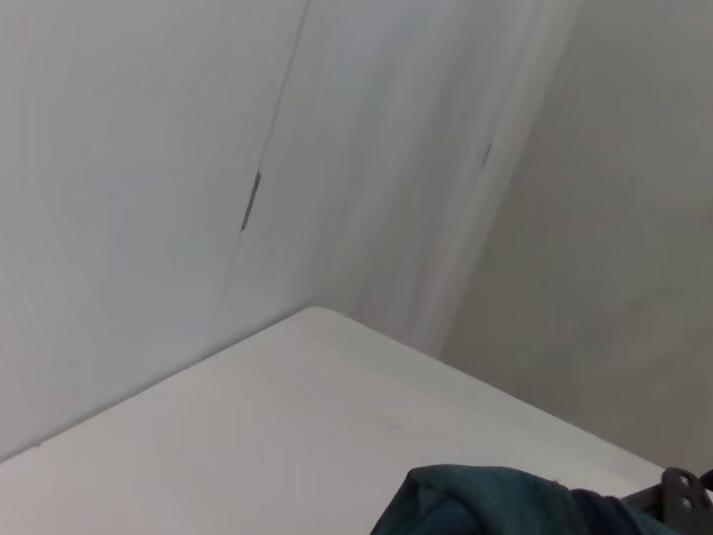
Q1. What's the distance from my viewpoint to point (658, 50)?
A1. It's roughly 1443 millimeters from the lens.

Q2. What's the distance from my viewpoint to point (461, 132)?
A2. It's roughly 1012 millimeters from the lens.

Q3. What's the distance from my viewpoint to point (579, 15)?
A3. It's roughly 1480 millimeters from the lens.

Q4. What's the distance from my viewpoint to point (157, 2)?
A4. It's roughly 375 millimeters from the lens.

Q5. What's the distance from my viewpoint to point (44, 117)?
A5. It's roughly 341 millimeters from the lens.

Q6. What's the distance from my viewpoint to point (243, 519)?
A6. It's roughly 464 millimeters from the lens.

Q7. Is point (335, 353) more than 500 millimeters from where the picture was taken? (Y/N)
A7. Y.

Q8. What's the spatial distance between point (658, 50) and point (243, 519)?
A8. Just about 1255 millimeters.

